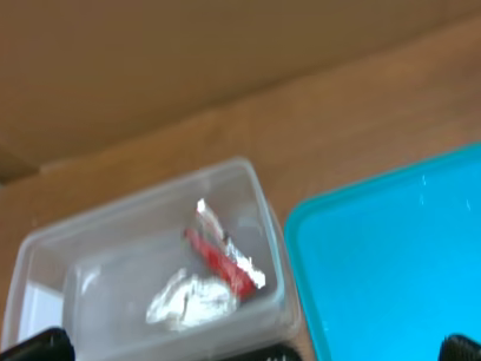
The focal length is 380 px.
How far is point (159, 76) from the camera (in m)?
0.605
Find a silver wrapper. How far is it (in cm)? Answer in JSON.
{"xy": [206, 218], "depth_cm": 47.6}
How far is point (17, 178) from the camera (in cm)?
73.5
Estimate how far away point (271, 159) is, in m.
0.575
